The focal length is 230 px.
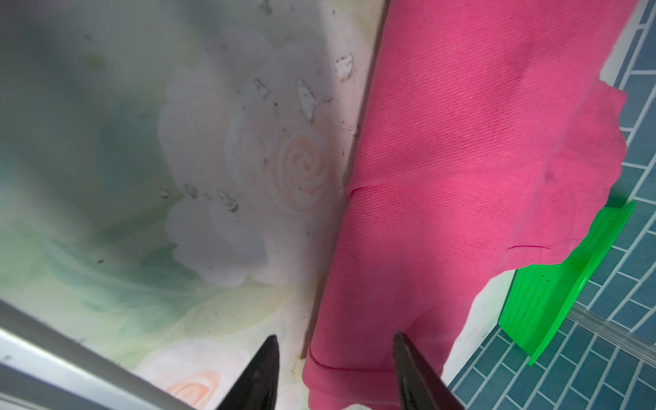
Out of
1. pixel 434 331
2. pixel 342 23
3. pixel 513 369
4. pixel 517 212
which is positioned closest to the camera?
pixel 342 23

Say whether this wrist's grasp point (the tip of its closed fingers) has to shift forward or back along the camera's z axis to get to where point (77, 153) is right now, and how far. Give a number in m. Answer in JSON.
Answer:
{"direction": "back", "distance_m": 0.027}

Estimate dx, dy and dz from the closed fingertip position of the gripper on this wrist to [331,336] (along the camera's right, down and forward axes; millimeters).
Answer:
(1, 21, 44)

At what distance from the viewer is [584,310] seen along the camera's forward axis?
63.2cm

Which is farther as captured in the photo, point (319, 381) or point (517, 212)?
point (319, 381)

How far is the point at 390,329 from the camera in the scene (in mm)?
138

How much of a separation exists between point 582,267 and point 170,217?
0.603m

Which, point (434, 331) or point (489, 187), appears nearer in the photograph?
point (489, 187)

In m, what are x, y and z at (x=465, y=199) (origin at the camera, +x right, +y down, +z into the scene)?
(0.065, -0.004, 0.111)

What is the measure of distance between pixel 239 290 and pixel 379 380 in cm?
10.3

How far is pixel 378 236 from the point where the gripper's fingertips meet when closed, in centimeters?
5.0

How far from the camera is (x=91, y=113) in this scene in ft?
0.219

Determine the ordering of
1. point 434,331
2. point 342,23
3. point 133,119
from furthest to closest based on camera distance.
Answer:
point 434,331 > point 342,23 > point 133,119

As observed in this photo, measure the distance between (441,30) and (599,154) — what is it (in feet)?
1.057

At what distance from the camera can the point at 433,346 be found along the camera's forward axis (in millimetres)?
145

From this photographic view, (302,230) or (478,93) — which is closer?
(478,93)

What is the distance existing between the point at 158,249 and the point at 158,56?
0.064 metres

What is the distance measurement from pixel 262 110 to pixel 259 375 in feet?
0.290

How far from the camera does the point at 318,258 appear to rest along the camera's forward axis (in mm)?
144

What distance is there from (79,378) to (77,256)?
0.052m

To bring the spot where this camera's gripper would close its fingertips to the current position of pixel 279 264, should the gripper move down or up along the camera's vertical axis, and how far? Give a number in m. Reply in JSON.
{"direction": "up", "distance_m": 0.022}

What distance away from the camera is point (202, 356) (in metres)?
0.122

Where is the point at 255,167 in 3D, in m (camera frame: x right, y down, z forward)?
(-0.032, -0.017, 0.100)

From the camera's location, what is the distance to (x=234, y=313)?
0.402 ft

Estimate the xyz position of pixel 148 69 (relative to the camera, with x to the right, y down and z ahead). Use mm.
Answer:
(-55, -40, 70)

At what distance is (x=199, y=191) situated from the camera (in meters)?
0.091

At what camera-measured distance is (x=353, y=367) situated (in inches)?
5.68
